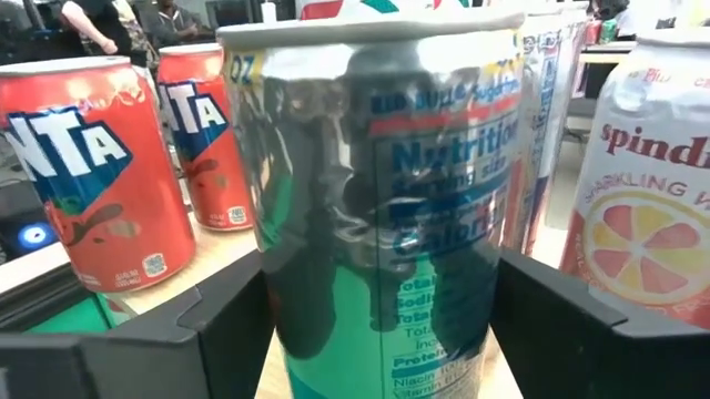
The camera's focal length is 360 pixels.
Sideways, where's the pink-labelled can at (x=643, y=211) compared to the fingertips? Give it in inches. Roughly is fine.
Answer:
3 in to the right
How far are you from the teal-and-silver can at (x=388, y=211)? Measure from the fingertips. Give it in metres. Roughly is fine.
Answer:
approximately 0.05 m
